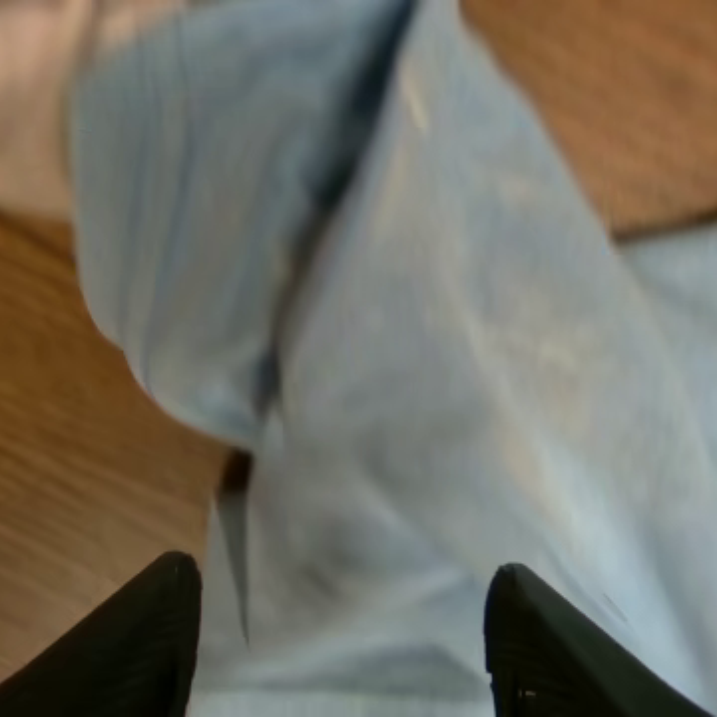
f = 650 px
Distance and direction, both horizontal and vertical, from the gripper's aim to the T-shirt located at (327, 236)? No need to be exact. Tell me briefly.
0 cm to the left and 3 cm up.
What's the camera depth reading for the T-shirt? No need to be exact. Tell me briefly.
I'd say 15 cm.
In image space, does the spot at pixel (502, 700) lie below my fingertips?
Yes.
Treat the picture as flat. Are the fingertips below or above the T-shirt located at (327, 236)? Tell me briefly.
In the picture, the fingertips are below the T-shirt located at (327, 236).
